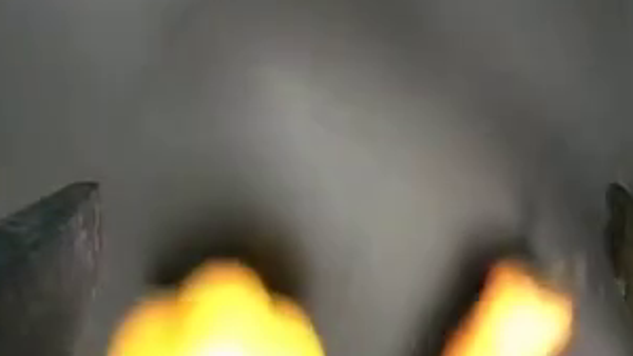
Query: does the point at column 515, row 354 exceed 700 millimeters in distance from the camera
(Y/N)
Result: N
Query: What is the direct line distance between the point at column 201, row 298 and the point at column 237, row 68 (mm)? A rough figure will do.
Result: 88
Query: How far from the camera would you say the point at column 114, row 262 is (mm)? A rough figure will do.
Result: 298
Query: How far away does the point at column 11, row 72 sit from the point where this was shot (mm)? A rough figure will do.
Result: 266
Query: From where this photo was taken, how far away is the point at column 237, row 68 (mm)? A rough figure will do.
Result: 267
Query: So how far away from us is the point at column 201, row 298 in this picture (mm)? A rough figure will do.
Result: 261
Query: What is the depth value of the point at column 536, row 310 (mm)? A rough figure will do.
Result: 281
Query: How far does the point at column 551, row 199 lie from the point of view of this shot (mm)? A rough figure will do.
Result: 290
